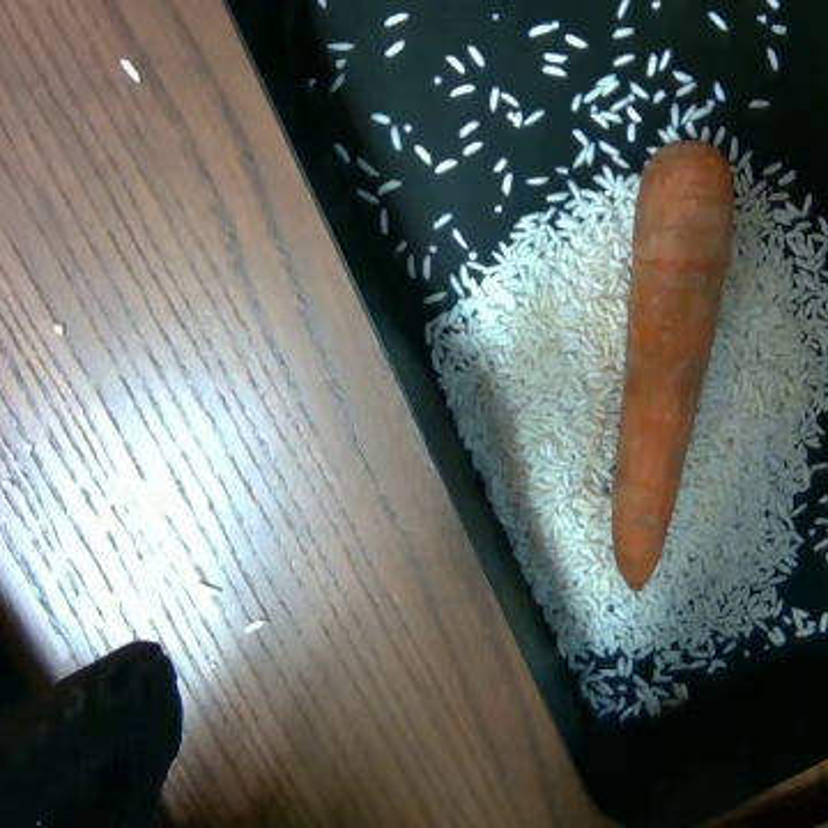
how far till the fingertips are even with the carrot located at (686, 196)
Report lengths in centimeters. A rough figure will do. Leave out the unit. 14
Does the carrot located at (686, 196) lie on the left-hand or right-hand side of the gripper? right
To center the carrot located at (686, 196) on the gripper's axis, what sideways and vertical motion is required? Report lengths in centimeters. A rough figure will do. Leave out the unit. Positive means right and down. [5, -4]
